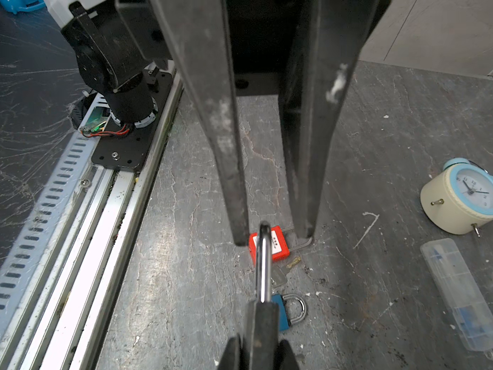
the small clock lateral position vs fingertips: 27.0 centimeters right.
axial distance tip to the small clock: 22.3 centimeters.
